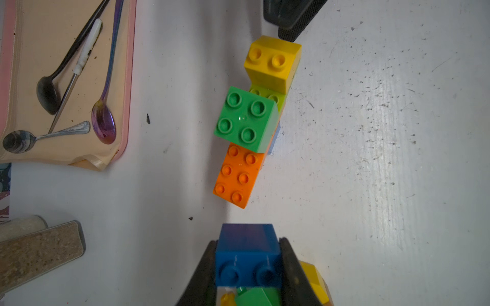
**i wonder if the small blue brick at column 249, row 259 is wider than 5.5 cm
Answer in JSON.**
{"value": false}

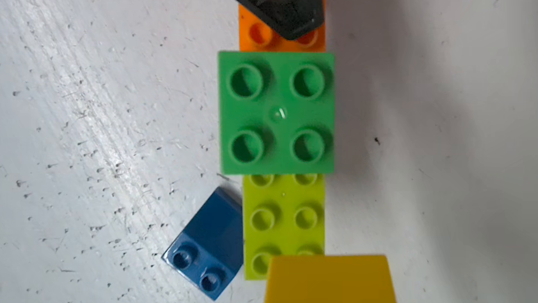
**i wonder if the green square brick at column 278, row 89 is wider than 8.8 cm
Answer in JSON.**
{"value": false}

